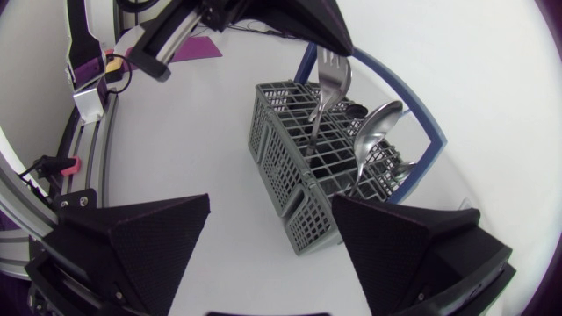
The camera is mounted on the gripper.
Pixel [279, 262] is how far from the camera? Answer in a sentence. From where the picture was taken, pixel [279, 262] is about 9.0 inches away.
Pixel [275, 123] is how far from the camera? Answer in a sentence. From where the picture was taken, pixel [275, 123] is about 9.5 inches away.
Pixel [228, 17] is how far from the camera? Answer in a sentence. From where the picture was taken, pixel [228, 17] is about 3.1 inches away.
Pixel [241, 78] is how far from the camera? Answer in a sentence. From where the picture was taken, pixel [241, 78] is about 20.3 inches away.
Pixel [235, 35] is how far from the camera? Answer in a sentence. From where the picture was taken, pixel [235, 35] is about 31.2 inches away.
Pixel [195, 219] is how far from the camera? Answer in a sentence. From where the picture was taken, pixel [195, 219] is about 3.3 inches away.
